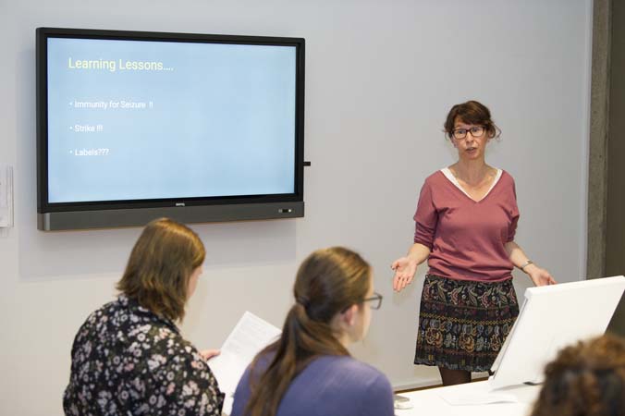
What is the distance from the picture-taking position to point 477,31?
16.5ft

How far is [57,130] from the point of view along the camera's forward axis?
3.92 m

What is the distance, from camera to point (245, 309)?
4.53m

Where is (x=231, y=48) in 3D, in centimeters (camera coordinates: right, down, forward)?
(-40, -79, 425)

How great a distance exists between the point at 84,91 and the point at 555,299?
96.0 inches

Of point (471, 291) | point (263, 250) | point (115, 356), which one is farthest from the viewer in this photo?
point (263, 250)

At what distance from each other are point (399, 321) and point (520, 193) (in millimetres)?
1111

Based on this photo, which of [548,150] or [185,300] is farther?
[548,150]

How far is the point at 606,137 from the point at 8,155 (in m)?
3.49

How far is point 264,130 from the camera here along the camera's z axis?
172 inches

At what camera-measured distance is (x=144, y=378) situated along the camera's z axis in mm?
2158

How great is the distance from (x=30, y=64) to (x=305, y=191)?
1.55 metres

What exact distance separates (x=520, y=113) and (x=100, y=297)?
8.92ft

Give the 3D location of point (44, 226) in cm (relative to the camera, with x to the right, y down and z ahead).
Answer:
(-123, 8, 392)

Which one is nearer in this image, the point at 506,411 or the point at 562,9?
the point at 506,411

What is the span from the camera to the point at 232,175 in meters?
4.32

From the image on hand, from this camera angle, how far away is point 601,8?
5.27 meters

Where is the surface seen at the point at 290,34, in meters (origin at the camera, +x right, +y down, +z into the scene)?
(-0.11, -0.92, 4.51)

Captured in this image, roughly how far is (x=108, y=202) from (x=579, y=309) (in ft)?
7.67

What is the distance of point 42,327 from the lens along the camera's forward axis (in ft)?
13.4

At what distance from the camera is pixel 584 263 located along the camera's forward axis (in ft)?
18.0

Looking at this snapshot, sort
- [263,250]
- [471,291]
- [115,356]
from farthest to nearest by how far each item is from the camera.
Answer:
[263,250], [471,291], [115,356]

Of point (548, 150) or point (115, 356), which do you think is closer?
point (115, 356)
